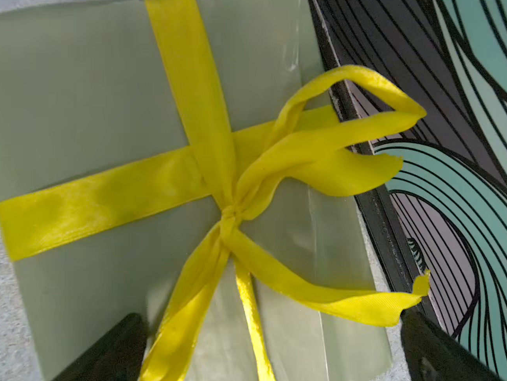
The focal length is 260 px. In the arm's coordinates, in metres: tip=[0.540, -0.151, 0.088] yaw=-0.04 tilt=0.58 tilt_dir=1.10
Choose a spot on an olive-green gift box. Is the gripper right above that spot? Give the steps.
Olive-green gift box: at (69, 87)
Where the gripper would land: (264, 317)
Gap right in the picture ≈ -0.071 m
Gap up in the picture ≈ 0.078 m
Picture right, in the arm's axes = (cos(yaw), sin(yaw)) = (cos(-0.04), sin(-0.04)) = (0.999, -0.040)
Picture up, in the arm's axes = (-sin(yaw), cos(yaw)) = (0.040, 0.999)
Move = gap right × picture right + gap up × picture up = -0.071 × (0.999, -0.040) + 0.078 × (0.040, 0.999) = (-0.068, 0.081) m
New position = tip + move = (0.540, -0.151) + (-0.068, 0.081) = (0.472, -0.070) m
Distance to move = √((-0.068)² + 0.081²) = 0.106 m
Lined up (within 0.02 m)? 0.106 ≥ 0.02, so no
